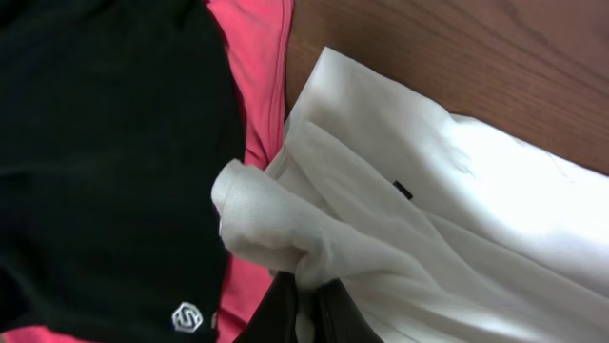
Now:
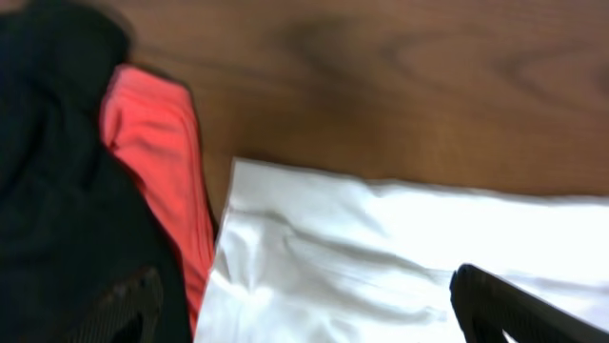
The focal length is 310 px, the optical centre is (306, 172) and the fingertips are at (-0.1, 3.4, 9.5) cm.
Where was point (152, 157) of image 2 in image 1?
[244, 20]
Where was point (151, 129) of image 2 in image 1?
out of view
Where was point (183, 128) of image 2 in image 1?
[280, 1]
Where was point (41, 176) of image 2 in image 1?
[133, 4]
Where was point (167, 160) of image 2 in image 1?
[258, 27]
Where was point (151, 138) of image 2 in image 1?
[247, 3]
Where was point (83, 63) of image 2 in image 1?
out of view
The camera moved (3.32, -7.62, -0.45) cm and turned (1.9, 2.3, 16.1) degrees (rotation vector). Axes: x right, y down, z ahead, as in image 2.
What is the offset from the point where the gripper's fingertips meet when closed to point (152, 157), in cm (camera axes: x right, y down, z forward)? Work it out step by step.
Match in image 1: (244, 20)
Lens distortion: small
With the camera's turn undone = (244, 20) rotated by (-1.9, -2.3, -16.1) degrees = (194, 55)
Shift in y = 55 - 157 = -102 px
Pixels from centre = 55 - 172 = -117 px
Depth = (focal length * move down - pixels from centre * move ahead) / shift = (310 * (-7.62) - (-117) * (-0.45)) / (-102) = (-2362.2 - 52.65) / (-102) = -2414.85 / (-102) = 23.7 cm
Right of the camera = (x - centre x) * depth / focal length = (152 - 306) * 23.7 / 310 = -11.8 cm
Down from the camera = (y - centre y) * depth / focal length = (157 - 172) * 23.7 / 310 = -1.1 cm
Offset = (right, down, depth) - fingertips = (-11.8, -1.1, 23.7) - (-0.1, 3.4, 9.5) = (-11.7, -4.5, 14.2) cm
Between the fingers? no
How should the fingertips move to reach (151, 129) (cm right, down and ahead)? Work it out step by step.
Match in image 1: out of view, so can't triangulate
Estimated depth ~ 23.9 cm
Right of the camera = (x - centre x) * depth / focal length = (151 - 306) * 23.9 / 310 = -11.9 cm
Down from the camera = (y - centre y) * depth / focal length = (129 - 172) * 23.9 / 310 = -3.3 cm
Offset = (right, down, depth) - fingertips = (-11.9, -3.3, 23.9) - (-0.1, 3.4, 9.5) = (-11.8, -6.7, 14.4) cm
Between the fingers? no
